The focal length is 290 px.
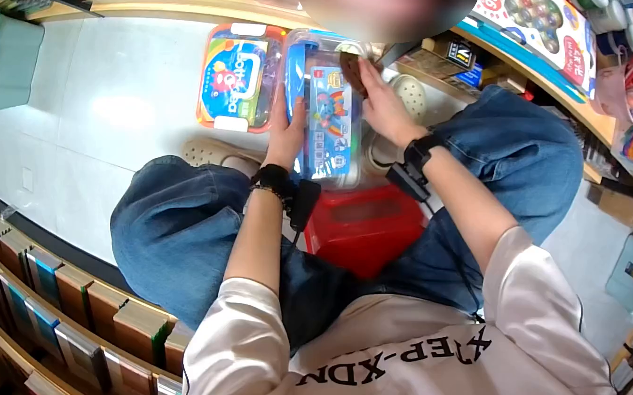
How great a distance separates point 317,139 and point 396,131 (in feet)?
0.414

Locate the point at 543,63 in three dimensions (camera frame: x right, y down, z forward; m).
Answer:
(0.343, -0.207, 0.300)

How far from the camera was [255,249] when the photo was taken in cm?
32.1

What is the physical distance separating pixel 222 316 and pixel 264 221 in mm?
127

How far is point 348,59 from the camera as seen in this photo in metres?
0.415

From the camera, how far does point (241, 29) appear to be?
1.742 feet

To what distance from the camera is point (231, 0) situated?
1.769 ft

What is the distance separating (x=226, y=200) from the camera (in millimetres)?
397

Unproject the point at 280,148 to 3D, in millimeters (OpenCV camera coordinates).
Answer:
(-50, -69, 401)

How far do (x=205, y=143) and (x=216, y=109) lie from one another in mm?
122

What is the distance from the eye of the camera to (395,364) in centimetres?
24.8

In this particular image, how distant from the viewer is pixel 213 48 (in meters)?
0.536

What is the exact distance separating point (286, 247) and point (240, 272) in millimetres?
103

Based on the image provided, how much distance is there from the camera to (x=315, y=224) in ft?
1.967

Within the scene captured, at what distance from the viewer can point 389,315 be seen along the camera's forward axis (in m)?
0.344

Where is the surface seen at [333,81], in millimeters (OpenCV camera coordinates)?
(28, -185, 433)
